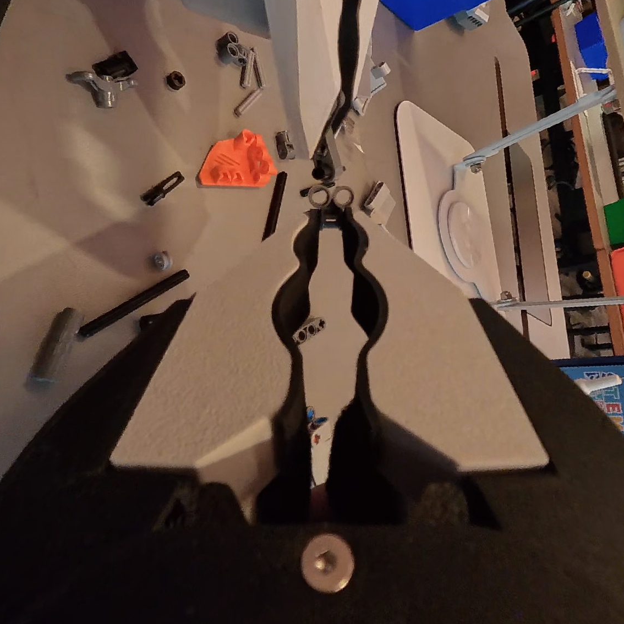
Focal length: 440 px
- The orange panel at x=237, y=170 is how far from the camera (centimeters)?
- 21.1 centimeters
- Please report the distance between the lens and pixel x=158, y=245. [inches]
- 7.3 inches
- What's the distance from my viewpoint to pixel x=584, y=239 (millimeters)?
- 1778 millimeters
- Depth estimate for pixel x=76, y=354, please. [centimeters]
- 16.1 centimeters
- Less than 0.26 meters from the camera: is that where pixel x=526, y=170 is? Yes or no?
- no
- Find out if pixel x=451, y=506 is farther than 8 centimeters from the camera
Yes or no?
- no
